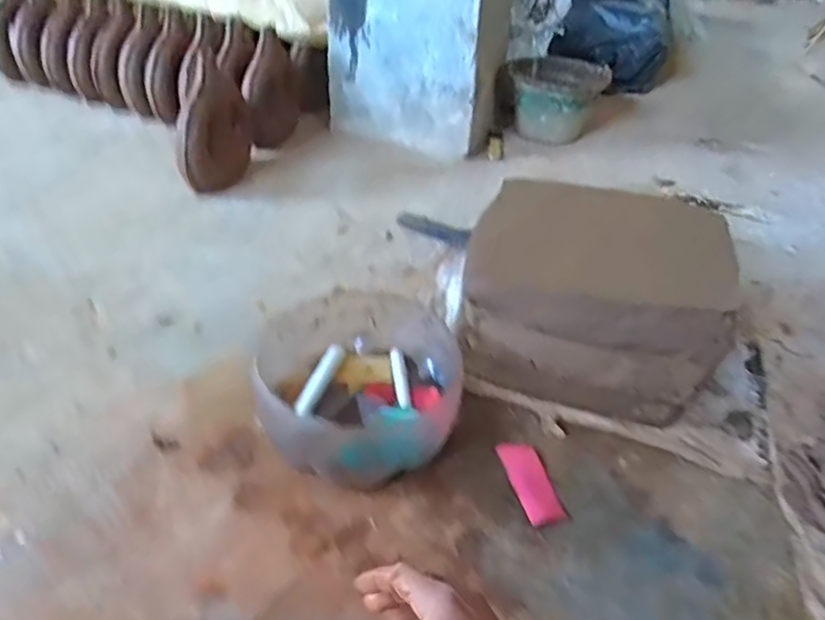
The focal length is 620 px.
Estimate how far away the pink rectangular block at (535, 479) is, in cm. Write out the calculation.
Opposite edges: (511, 443), (551, 523)
Physical span ≈ 10.7 cm
Span in pixels = √((551 - 511)² + (523 - 443)²) = 89 px
Distance = focal length × physical span / span in pixels = 620 × 10.7 / 89 = 74.5 cm
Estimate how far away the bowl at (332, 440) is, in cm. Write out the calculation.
Opposite edges: (252, 385), (462, 385)
Physical span ≈ 26.1 cm
Span in pixels = 462 - 252 = 210 px
Distance = focal length × physical span / span in pixels = 620 × 26.1 / 210 = 77.1 cm
